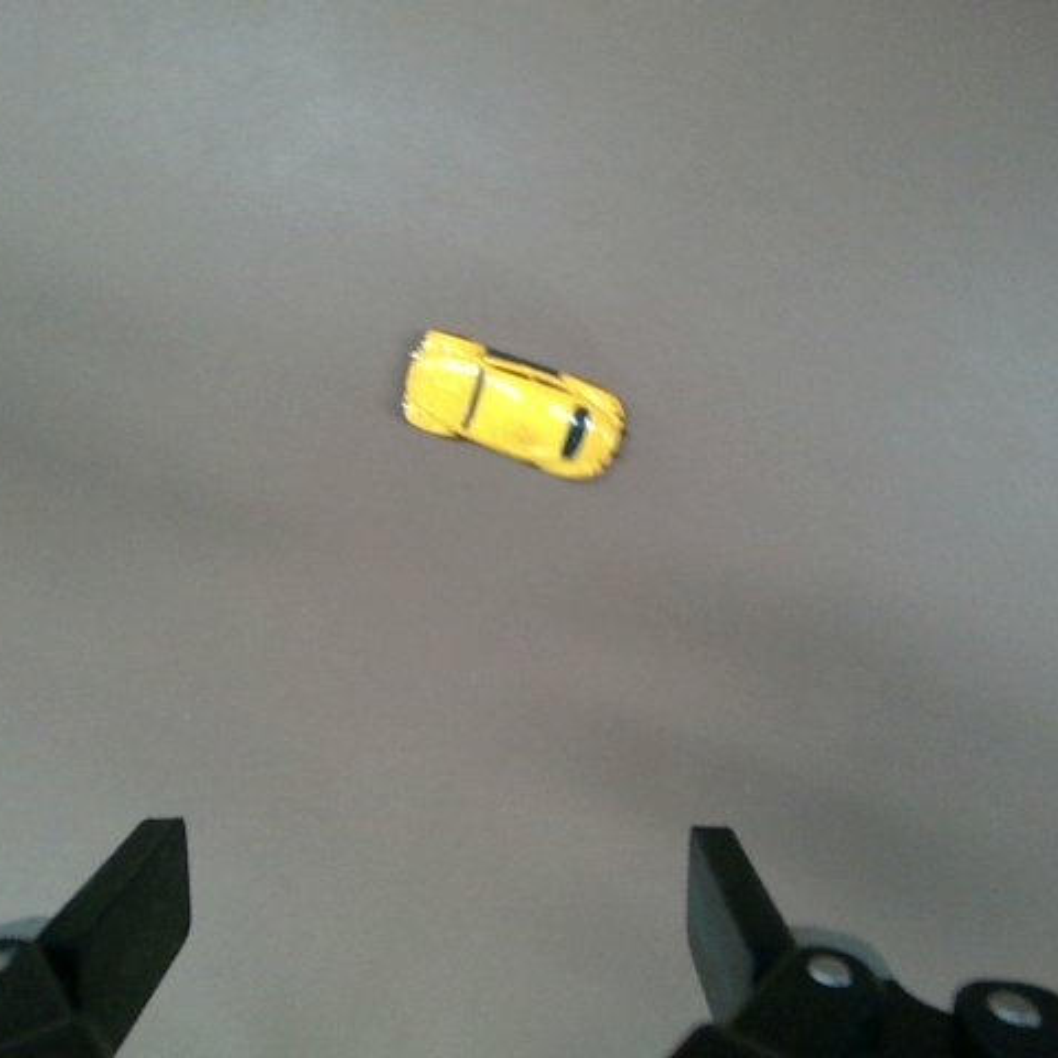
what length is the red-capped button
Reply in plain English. I don't see a red-capped button.
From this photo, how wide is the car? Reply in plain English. It's about 4.3 centimetres across.
